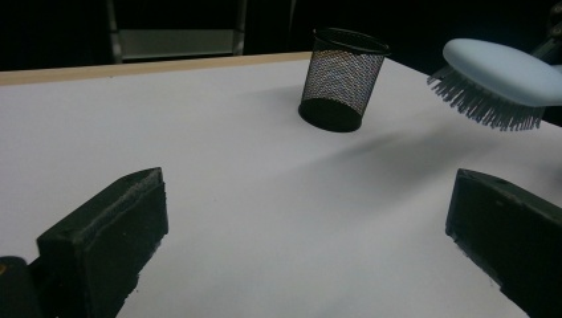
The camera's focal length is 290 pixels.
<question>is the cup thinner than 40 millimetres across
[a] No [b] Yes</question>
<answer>a</answer>
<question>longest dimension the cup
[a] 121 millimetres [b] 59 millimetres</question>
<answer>a</answer>
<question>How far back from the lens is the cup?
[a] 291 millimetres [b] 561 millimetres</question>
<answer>a</answer>
